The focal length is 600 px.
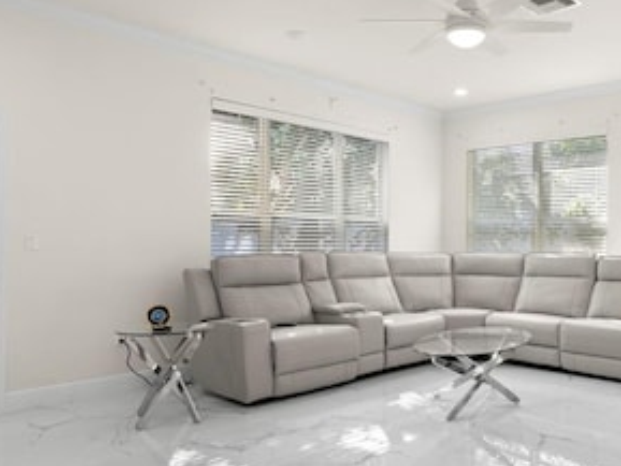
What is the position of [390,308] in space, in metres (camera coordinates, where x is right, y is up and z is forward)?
(0.80, -0.74, 5.73)

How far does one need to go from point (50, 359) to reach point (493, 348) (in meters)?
3.02

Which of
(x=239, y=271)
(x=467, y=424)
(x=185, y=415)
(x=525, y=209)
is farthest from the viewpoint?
(x=525, y=209)

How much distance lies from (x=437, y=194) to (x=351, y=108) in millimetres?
1622

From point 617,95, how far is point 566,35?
1617mm

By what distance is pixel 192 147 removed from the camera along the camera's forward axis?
5.23 m

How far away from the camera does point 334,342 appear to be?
452 cm

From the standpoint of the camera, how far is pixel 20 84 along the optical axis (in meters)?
4.49

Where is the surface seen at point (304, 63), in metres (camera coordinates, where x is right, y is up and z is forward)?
(0.00, 1.49, 5.49)

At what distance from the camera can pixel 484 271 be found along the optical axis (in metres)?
6.10

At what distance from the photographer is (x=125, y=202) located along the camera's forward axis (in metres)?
4.87

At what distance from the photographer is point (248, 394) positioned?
4090 mm

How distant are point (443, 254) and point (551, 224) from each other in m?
1.22

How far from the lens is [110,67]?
4.83 meters

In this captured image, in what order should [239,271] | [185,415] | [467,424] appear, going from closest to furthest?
[467,424], [185,415], [239,271]

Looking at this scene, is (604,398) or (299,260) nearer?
(604,398)

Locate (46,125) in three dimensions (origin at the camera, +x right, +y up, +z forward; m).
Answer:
(-1.72, 0.72, 4.57)

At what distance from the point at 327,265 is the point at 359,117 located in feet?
5.66

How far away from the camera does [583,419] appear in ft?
11.2

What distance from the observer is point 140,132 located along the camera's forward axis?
16.3ft

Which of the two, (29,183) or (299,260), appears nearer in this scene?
(29,183)

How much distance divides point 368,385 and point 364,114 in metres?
3.00
